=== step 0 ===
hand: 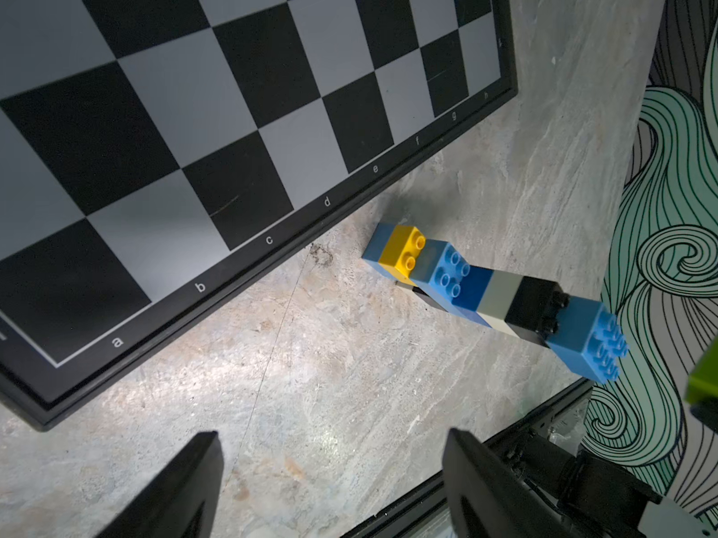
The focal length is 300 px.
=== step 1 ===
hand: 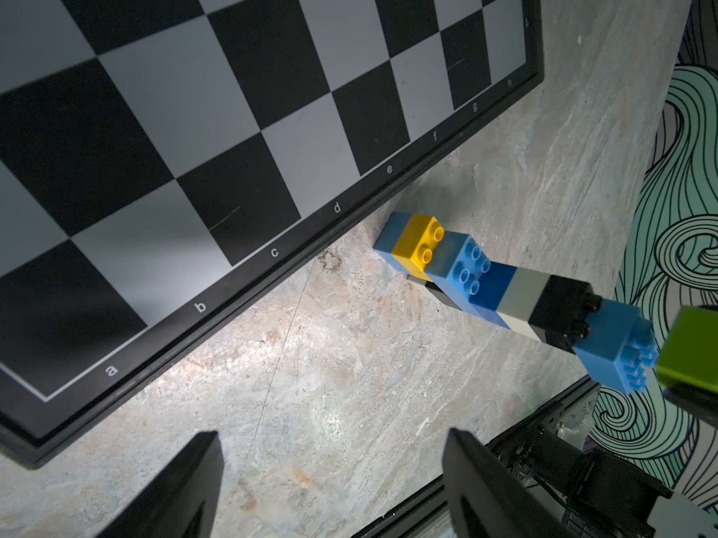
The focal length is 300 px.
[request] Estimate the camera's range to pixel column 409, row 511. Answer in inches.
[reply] 13.3 in
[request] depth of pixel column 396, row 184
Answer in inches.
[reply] 6.8 in
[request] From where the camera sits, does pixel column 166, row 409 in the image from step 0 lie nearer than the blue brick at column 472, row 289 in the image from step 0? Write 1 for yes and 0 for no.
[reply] 1
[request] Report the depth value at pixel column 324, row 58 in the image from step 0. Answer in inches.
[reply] 6.1 in
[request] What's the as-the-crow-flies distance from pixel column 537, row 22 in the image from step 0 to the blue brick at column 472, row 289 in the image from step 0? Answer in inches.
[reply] 11.4 in
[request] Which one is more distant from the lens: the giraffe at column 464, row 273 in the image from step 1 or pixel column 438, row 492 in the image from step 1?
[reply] Pixel column 438, row 492 in the image from step 1
